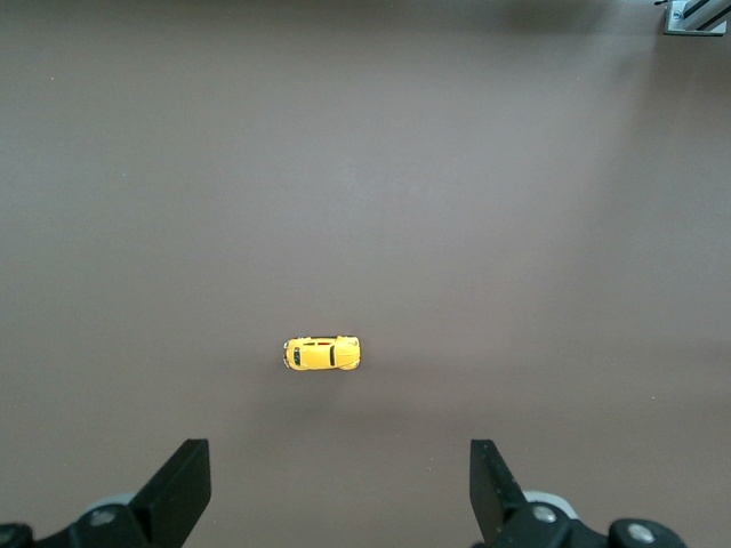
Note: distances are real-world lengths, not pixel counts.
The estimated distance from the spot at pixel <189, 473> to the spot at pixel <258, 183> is 55.5cm.
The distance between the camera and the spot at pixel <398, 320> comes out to 65.2cm.
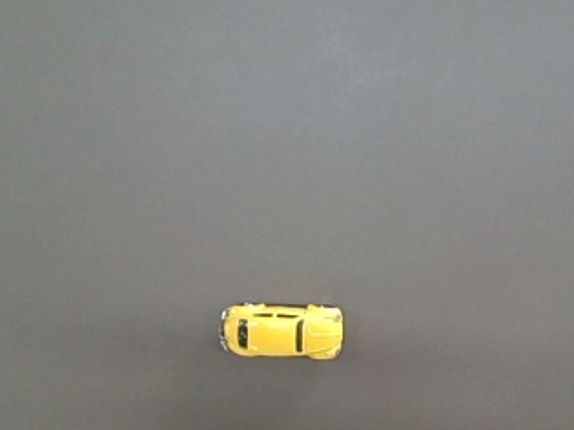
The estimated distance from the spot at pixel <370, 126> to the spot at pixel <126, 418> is 35.2cm.
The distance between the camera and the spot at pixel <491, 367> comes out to 63.7cm.
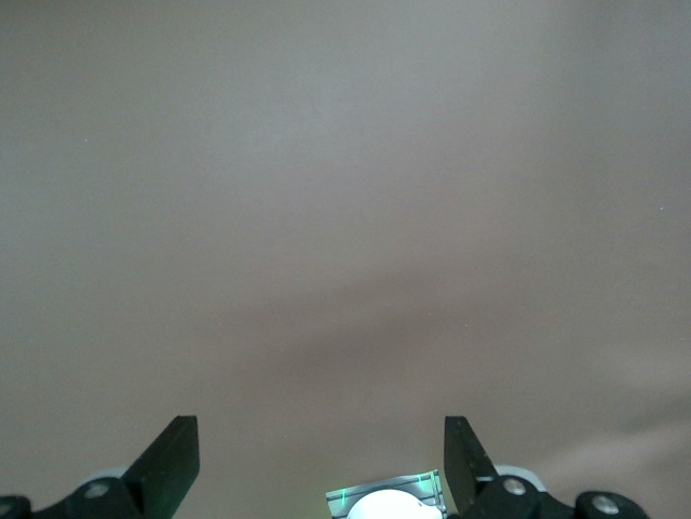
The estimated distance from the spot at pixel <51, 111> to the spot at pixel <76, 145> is 5.3cm.
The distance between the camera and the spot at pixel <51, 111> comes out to 57.5cm.
